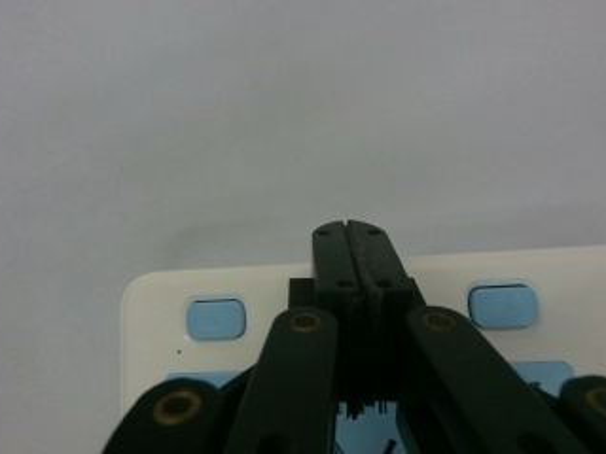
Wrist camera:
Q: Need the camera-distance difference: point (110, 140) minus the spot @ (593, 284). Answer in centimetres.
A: 7cm
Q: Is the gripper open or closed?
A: The gripper is closed, with its two fingertips together.
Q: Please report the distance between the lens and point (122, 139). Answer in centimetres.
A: 18cm
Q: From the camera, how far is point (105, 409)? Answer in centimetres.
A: 16cm
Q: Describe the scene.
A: A black two-fingered gripper reaches in from the bottom of the view, over a white panel with rounded corners and light blue raised parts. The panel lies on a plain, pale grey surface. The rest of the surface in view is empty.
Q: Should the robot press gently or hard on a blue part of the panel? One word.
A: Gently
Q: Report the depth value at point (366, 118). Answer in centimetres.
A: 17cm
